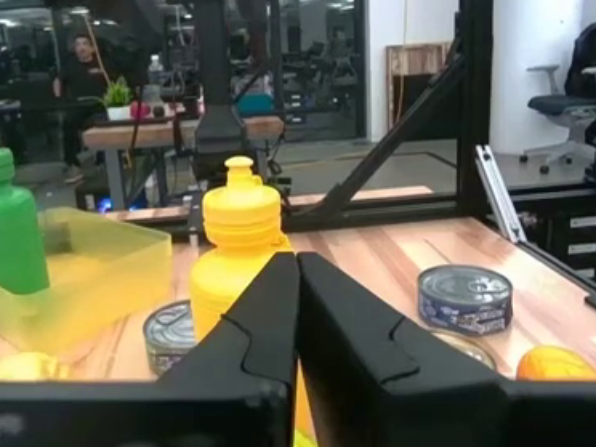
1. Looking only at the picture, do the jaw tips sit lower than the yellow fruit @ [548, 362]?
No.
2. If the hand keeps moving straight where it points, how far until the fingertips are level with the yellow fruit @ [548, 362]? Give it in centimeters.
Along the gripper's pointing direction, the yellow fruit @ [548, 362] lies ahead of the fingertips by 19.6 cm.
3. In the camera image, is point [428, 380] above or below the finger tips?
In the camera image, point [428, 380] is below the finger tips.
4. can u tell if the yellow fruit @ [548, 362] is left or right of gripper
Relative to the gripper, the yellow fruit @ [548, 362] is on the right.
